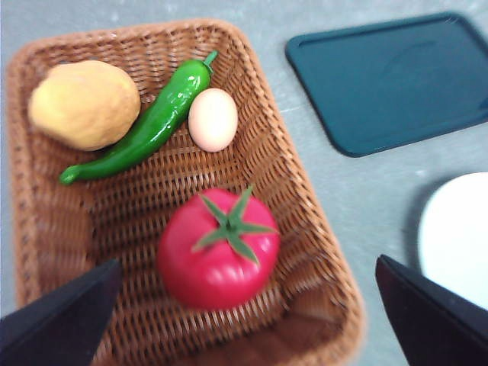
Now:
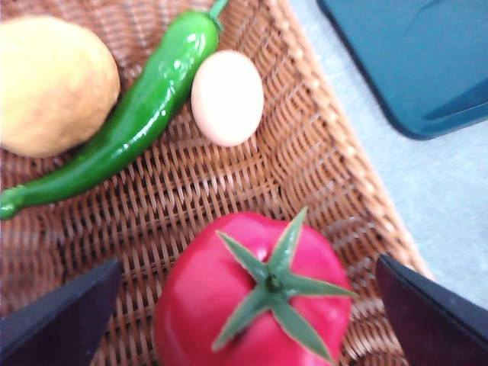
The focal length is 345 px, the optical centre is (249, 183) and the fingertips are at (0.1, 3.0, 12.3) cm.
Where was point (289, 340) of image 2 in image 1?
[236, 254]
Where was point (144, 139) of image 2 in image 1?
[154, 144]
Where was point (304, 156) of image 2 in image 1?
[263, 160]
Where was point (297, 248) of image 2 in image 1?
[247, 209]
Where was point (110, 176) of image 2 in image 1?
[129, 168]
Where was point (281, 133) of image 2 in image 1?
[249, 145]
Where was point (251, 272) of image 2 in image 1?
[217, 218]
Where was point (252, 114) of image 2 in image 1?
[229, 131]
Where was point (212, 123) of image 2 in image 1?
[201, 135]
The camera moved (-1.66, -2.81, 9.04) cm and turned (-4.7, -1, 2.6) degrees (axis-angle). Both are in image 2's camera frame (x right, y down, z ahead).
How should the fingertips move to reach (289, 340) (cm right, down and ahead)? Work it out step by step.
In image 1: (236, 254)
Lens distortion: small
Corrected for the turn = (236, 254) rotated by (4.7, 1, -2.6) degrees = (245, 225)
Parallax in y = 225 - 340 = -115 px
Pixels from centre = 225 - 183 = 42 px
Depth = (focal length * move down - pixels from centre * move ahead) / parallax = (345 * (-2.81) - 42 * 9.04) / (-115) = (-969.45 - 379.68) / (-115) = -1349.13 / (-115) = 11.7 cm
Right of the camera = (x - centre x) * depth / focal length = (289 - 249) * 11.7 / 345 = 1.4 cm
Down from the camera = (y - centre y) * depth / focal length = (340 - 183) * 11.7 / 345 = 5.3 cm
From the fingertips = (right, down, depth) - fingertips = (1.4, 5.3, 11.7) - (0.1, 3.0, 12.3) = (1.3, 2.3, -0.6) cm
Would the fingertips close on that exact spot? no
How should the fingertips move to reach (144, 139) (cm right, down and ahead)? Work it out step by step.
In image 1: (154, 144)
Lens distortion: small
Corrected for the turn = (154, 144) rotated by (4.7, 1, -2.6) degrees = (157, 120)
Parallax in y = 120 - 139 = -19 px
Pixels from centre = 120 - 183 = -63 px
Depth = (focal length * move down - pixels from centre * move ahead) / parallax = (345 * (-2.81) - (-63) * 9.04) / (-19) = (-969.45 - (-569.52)) / (-19) = -399.93 / (-19) = 21.0 cm
Right of the camera = (x - centre x) * depth / focal length = (144 - 249) * 21.0 / 345 = -6.4 cm
Down from the camera = (y - centre y) * depth / focal length = (139 - 183) * 21.0 / 345 = -2.7 cm
From the fingertips = (right, down, depth) - fingertips = (-6.4, -2.7, 21.0) - (0.1, 3.0, 12.3) = (-6.5, -5.7, 8.7) cm
Would the fingertips close on that exact spot? no
